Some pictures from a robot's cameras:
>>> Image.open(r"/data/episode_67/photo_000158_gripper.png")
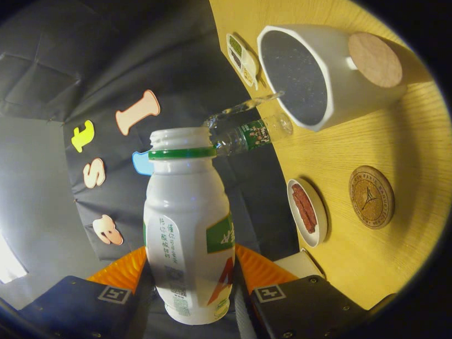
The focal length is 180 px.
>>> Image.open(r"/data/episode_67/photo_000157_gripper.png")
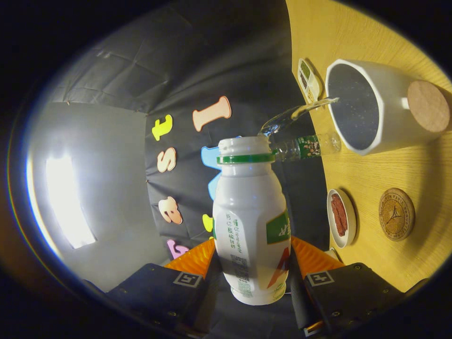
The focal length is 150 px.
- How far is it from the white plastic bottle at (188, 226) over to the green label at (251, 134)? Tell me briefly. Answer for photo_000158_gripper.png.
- About 13.3 inches, straight-line.
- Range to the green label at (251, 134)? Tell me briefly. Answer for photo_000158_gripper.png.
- It's 15.3 inches away.
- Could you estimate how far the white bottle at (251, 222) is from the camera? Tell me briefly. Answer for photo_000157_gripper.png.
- Roughly 3.1 inches from the viewpoint.
